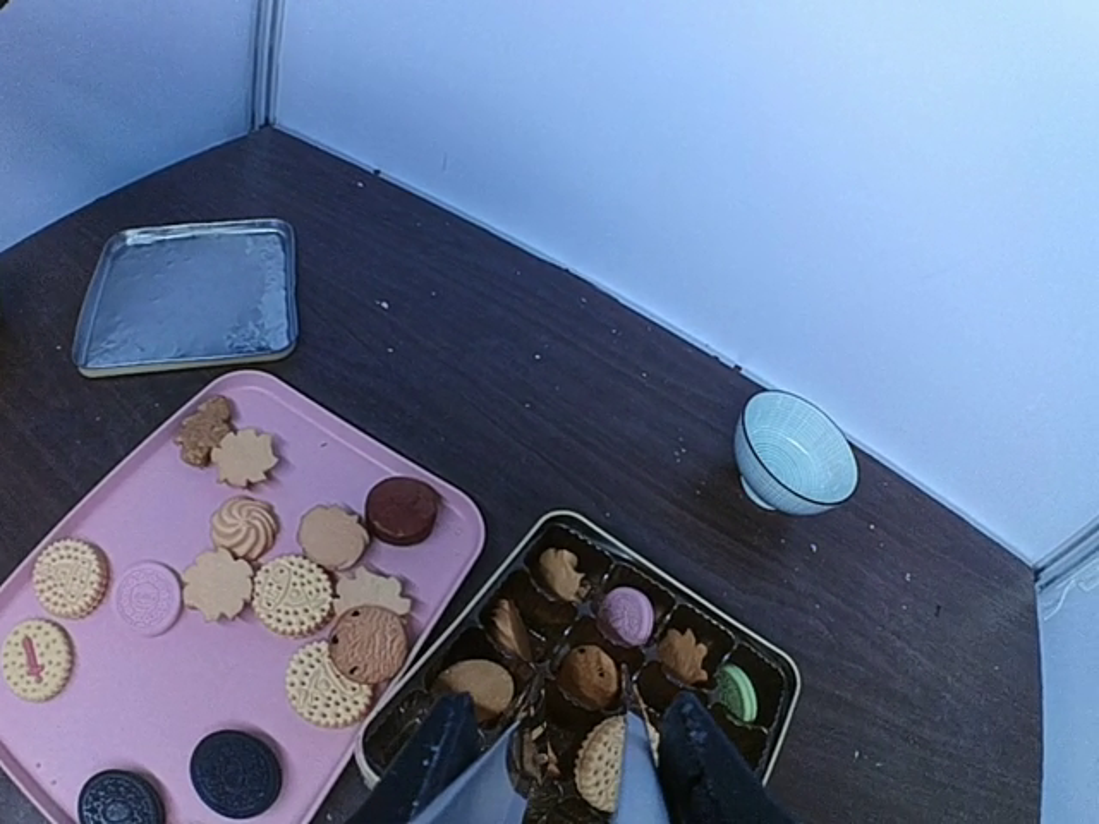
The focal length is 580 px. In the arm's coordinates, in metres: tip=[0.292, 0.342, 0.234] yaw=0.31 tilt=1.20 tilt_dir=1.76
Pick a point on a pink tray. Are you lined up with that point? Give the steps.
Pink tray: pixel (143, 699)
Where the gripper would land if lowered straight down: (444, 808)
Offset right in the image ≈ -0.166 m
Offset up in the image ≈ 0.023 m
Image right, in the arm's axes = (cos(yaw), sin(yaw)) = (cos(0.31), sin(0.31)) = (0.952, 0.305)
Image up, in the arm's axes = (-sin(yaw), cos(yaw)) = (-0.305, 0.952)
Move = offset right × image right + offset up × image up = -0.166 × (0.952, 0.305) + 0.023 × (-0.305, 0.952) = (-0.165, -0.029) m
New position = tip + move = (0.292, 0.342) + (-0.165, -0.029) = (0.127, 0.313) m
Distance to move = √((-0.165)² + (-0.029)²) = 0.168 m
Lined up (within 0.02 m)? 0.168 ≥ 0.02, so no
